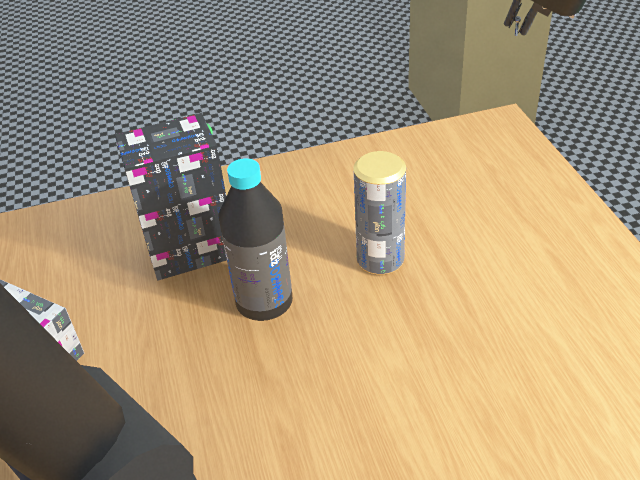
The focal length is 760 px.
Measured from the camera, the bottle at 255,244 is 72.8cm away.
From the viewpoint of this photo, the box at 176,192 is 78.7cm away.
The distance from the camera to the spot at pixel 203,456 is 68.5cm.
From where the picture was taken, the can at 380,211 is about 77.4cm away.
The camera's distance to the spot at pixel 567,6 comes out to 63.8cm.
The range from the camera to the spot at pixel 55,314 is 72.9cm.
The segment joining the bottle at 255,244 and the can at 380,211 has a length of 13.5cm.
